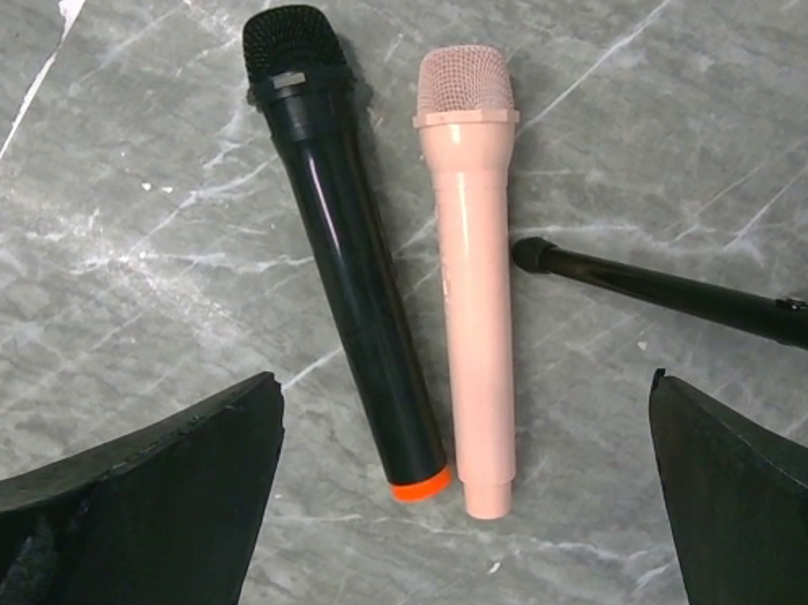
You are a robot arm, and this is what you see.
Give me the fingertip distance to the peach-coloured microphone located at (466, 119). [inches] Reply in plain English. The separation between the fingertips and the peach-coloured microphone located at (466, 119) measures 6.5 inches.
How deep is the black microphone located at (300, 77) relative to the fingertips, in the gripper's pointing direction (inches)? Reply in plain English. Only counting the approach direction, the black microphone located at (300, 77) is forward of the fingertip plane by 6.7 inches.
Check: the black microphone located at (300, 77) lies to the left of the end effector? Yes
